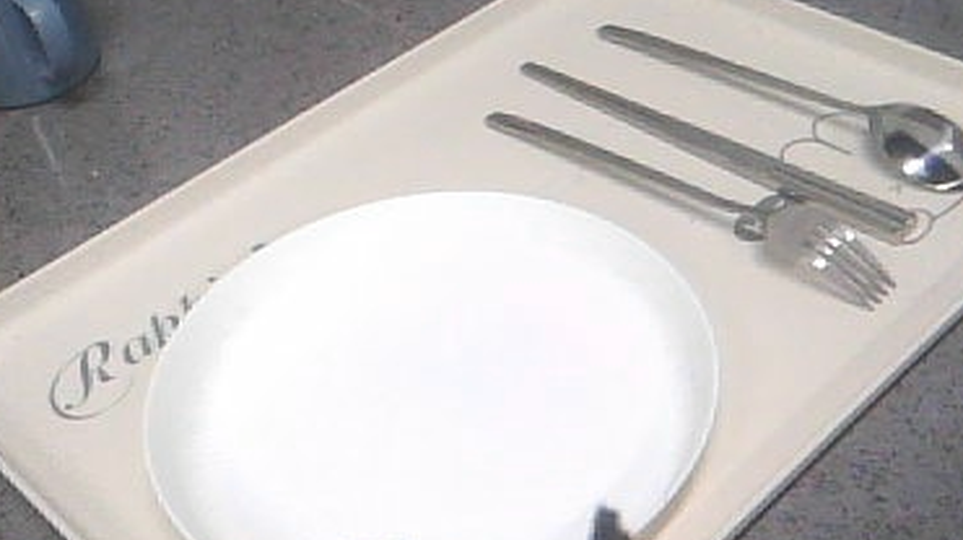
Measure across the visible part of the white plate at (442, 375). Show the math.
True span ≈ 18.4 cm
Edges: (146, 407), (712, 407)
Span in pixels = 712 - 146 = 566 px
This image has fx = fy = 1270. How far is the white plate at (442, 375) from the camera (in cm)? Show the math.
Distance from the camera = focal length * true span / span in pixels = 1270 * 18.4 / 566 = 41.3 cm
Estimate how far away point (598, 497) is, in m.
0.39
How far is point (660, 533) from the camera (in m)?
0.38
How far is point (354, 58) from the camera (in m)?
0.59
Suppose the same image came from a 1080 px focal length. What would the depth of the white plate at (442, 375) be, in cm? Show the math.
Distance from the camera = focal length * true span / span in pixels = 1080 * 18.4 / 566 = 35.1 cm
